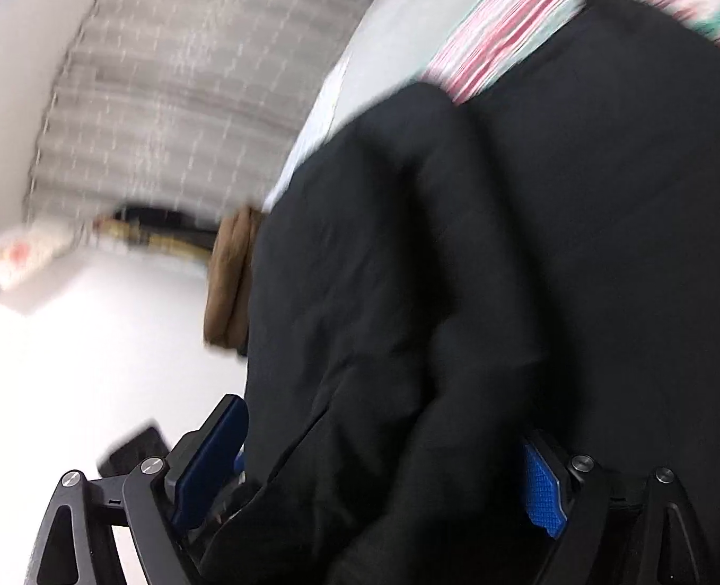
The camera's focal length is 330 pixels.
Compute the depth of point (296, 47) in camera coordinates.
a: 1.85 m b: 0.86 m
a
what depth is point (239, 320) at
a: 0.19 m b: 0.63 m c: 0.35 m d: 1.15 m
b
Tell me which of point (192, 90) and point (178, 221) is more distant from the lens.
a: point (192, 90) b: point (178, 221)
b
How far apart are point (178, 221) and point (192, 90) in real space, point to point?
a: 0.99 m b: 1.62 m c: 0.61 m d: 0.37 m
a
Now find how far point (391, 314) is from point (160, 197).
a: 1.17 m b: 5.61 m c: 0.53 m d: 2.56 m
d
Which lies at a shorter distance from the camera: point (133, 253) or point (391, 314)?
a: point (133, 253) b: point (391, 314)
b
If I'm looking through this camera, how far away is point (160, 197)?
a: 4.22 m b: 8.61 m c: 2.07 m
c
